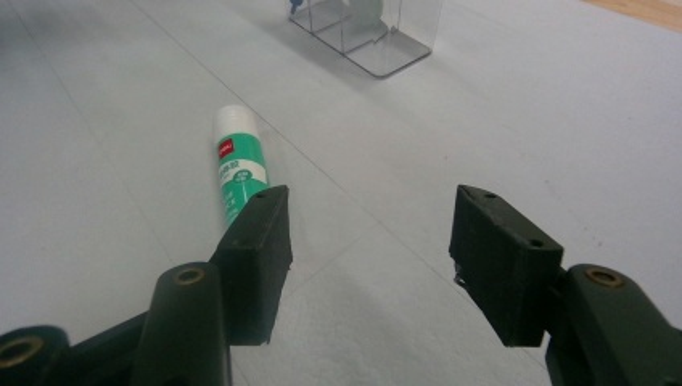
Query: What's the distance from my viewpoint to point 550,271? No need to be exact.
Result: 3in.
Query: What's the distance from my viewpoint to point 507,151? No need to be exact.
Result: 8in.
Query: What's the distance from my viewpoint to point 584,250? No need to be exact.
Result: 7in.
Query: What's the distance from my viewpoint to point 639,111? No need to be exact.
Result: 9in.
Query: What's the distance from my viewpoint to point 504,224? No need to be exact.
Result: 3in.
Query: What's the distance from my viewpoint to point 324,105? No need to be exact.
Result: 9in.
